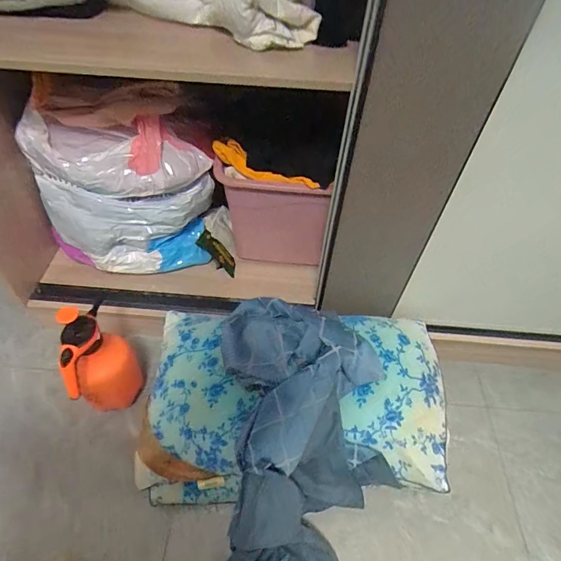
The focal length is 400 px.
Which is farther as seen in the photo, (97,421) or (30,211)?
(30,211)

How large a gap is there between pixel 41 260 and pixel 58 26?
2.284 ft

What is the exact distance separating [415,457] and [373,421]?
115mm

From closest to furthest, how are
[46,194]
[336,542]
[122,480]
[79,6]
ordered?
1. [79,6]
2. [336,542]
3. [122,480]
4. [46,194]

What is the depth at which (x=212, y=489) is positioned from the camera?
2.789 ft

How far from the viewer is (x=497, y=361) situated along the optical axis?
1.154 metres

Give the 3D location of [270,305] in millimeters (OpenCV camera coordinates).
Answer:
(-23, 58, 913)

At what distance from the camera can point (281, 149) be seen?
1020 millimetres

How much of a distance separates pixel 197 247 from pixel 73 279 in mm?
404

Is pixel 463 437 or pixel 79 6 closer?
pixel 79 6

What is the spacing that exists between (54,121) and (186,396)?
0.839 metres

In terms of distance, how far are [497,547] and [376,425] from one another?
41.1 centimetres

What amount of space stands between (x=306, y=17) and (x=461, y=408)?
0.992 meters

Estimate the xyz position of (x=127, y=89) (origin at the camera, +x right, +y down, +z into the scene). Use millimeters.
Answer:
(-336, -418, 868)

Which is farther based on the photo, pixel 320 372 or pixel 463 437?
pixel 463 437

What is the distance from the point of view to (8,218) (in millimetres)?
1193

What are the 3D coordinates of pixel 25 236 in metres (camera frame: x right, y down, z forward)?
(-0.796, -0.138, 1.218)

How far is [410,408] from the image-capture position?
850 mm

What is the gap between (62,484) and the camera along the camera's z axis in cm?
98.3

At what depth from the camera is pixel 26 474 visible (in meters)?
0.990

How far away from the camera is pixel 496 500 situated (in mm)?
955

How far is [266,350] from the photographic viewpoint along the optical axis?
810mm

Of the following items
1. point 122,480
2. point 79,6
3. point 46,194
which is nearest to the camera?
point 79,6
